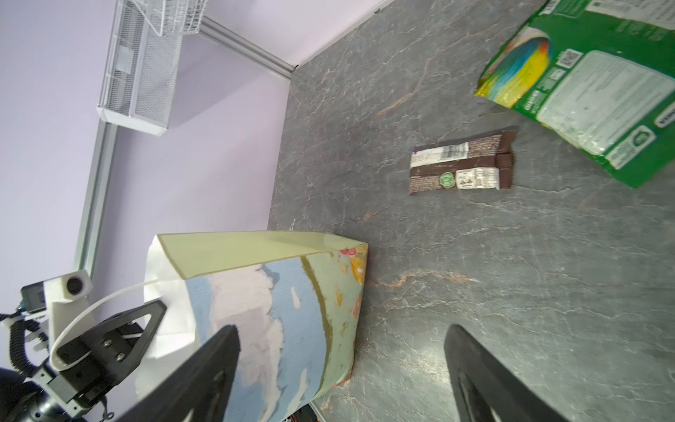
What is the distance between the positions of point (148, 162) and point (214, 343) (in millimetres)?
658

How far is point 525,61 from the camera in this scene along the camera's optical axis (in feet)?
0.739

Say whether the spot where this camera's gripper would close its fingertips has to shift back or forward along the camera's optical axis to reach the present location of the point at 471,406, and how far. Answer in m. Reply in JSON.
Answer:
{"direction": "back", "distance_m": 0.017}

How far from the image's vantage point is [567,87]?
199 mm

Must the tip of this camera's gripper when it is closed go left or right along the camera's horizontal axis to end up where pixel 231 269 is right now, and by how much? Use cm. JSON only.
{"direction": "left", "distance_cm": 10.3}

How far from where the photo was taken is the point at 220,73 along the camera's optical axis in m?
0.655

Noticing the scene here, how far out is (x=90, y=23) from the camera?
1.638ft

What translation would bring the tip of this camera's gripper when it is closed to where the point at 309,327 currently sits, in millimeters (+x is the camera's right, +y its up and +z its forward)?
(-32, -70, 152)

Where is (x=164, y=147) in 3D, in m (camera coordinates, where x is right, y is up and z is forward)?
(-0.441, 0.130, 0.591)

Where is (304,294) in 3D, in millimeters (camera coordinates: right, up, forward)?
(-39, -92, 256)

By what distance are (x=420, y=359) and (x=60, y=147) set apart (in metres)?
0.761

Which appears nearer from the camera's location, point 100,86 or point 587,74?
point 587,74

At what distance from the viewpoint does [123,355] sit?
27.8 centimetres

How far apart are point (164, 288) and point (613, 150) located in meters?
0.470

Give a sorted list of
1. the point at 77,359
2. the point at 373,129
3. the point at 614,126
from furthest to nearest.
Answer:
the point at 373,129, the point at 77,359, the point at 614,126

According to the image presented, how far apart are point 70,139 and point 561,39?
81.1 centimetres

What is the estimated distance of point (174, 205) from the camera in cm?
61.1

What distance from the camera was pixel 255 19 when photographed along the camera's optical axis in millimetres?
581

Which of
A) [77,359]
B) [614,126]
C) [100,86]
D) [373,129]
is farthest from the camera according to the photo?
[100,86]

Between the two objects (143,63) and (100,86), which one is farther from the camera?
(100,86)

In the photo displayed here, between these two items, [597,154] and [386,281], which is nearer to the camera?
[597,154]

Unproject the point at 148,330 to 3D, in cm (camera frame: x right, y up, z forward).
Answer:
(-23.4, -14.5, 28.7)

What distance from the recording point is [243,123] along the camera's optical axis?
2.286 ft

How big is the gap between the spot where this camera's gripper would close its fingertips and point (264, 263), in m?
0.175

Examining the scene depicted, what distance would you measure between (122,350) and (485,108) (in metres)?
0.506

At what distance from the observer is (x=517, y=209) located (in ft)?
0.793

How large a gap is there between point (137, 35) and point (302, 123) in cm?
39.7
